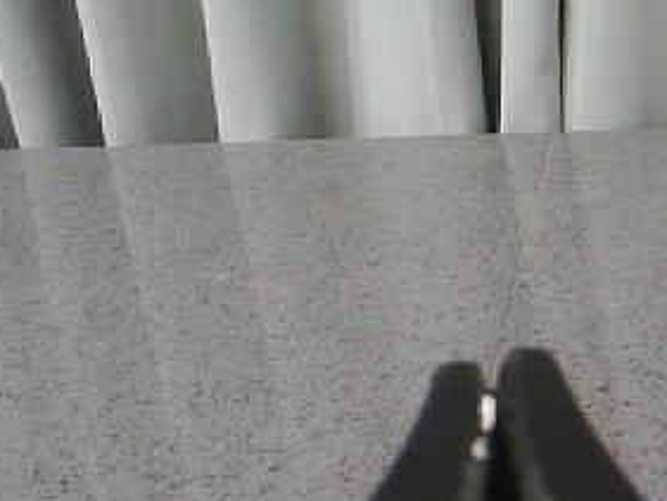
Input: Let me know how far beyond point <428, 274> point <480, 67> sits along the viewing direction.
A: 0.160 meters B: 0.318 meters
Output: A
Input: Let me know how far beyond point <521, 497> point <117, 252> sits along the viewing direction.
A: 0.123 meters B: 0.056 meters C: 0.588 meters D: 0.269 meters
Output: C
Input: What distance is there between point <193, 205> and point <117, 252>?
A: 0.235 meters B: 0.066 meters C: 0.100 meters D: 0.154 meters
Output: B
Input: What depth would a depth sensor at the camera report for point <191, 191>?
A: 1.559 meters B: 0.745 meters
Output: B
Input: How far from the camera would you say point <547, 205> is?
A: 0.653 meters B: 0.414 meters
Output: A
